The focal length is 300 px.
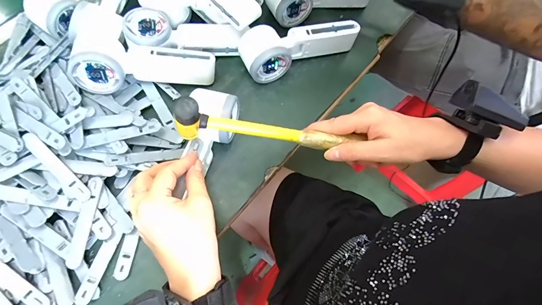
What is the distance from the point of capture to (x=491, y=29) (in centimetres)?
36.3

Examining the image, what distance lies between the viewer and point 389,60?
0.598m

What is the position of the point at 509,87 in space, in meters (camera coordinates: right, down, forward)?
(0.476, -0.130, 0.596)

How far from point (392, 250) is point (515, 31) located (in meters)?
0.318

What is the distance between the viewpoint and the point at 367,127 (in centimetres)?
29.9

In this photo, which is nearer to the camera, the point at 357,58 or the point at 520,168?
the point at 520,168

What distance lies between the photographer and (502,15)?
341mm

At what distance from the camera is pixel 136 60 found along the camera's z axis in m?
0.375

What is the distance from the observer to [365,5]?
480mm

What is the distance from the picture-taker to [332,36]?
41.0 cm

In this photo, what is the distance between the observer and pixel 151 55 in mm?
375

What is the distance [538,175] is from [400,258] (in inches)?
8.88

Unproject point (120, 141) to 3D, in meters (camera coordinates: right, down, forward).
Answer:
(-0.174, -0.013, 0.346)

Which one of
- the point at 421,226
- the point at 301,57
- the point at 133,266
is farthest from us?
the point at 301,57

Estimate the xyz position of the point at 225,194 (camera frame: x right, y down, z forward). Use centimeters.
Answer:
(-5.4, 5.1, 36.0)

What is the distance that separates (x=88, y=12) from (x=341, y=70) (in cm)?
35.2

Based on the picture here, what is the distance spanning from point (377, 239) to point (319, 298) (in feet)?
0.373

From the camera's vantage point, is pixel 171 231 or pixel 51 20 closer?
pixel 171 231

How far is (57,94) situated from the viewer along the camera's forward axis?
1.181 ft

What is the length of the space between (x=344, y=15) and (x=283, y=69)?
16.7 centimetres

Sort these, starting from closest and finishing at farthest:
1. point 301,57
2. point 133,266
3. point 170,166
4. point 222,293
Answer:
point 222,293 < point 170,166 < point 133,266 < point 301,57

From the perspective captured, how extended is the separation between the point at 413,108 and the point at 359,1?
36.1cm

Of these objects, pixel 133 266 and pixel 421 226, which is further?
pixel 133 266
